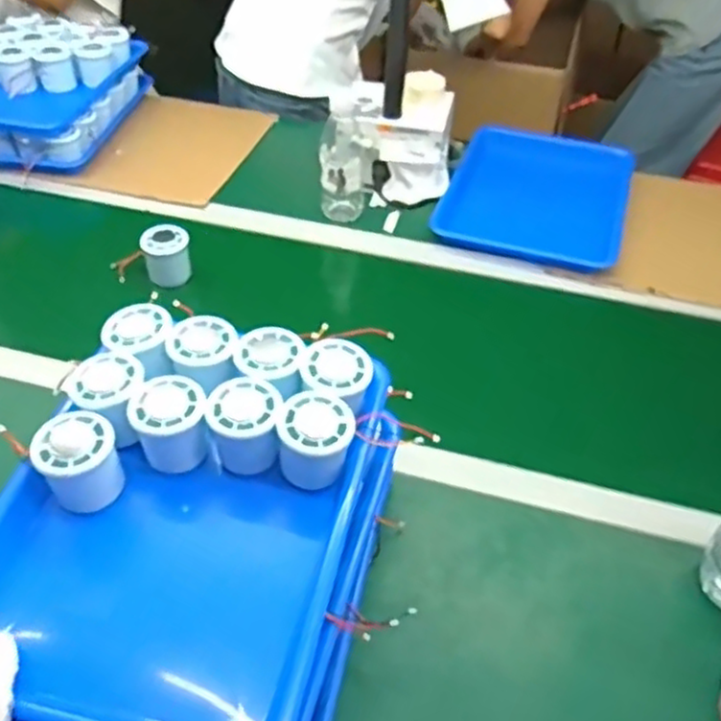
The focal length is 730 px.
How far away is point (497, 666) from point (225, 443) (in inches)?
11.46

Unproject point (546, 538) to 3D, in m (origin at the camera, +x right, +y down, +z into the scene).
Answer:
(0.176, 0.168, 0.685)

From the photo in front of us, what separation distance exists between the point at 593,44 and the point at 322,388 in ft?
5.532

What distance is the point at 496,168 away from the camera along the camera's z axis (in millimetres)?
1129

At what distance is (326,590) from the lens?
48.7 centimetres

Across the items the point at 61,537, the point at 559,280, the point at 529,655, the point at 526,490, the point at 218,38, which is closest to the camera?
the point at 61,537

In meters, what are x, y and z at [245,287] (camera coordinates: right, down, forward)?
(-0.178, -0.114, 1.127)

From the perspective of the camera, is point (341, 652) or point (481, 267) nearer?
point (341, 652)

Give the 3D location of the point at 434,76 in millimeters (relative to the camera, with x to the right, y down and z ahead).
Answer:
(112, -430, 1096)

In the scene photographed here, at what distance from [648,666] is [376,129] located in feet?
2.537

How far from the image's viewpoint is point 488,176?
1114 millimetres

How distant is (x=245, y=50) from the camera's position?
52.39 inches

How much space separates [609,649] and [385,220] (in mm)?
653

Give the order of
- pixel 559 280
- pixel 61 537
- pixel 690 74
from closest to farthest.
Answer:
pixel 61 537 → pixel 559 280 → pixel 690 74

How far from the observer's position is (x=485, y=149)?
117.0cm

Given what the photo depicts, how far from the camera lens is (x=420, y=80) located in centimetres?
108.7

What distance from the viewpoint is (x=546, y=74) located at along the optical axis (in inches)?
62.19

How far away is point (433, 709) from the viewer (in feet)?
1.906

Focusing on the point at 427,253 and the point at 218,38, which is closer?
the point at 427,253

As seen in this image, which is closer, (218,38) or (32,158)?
(32,158)

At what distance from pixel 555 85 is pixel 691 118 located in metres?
0.308

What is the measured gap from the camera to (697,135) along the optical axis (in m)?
1.605

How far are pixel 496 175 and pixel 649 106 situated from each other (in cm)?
72.6
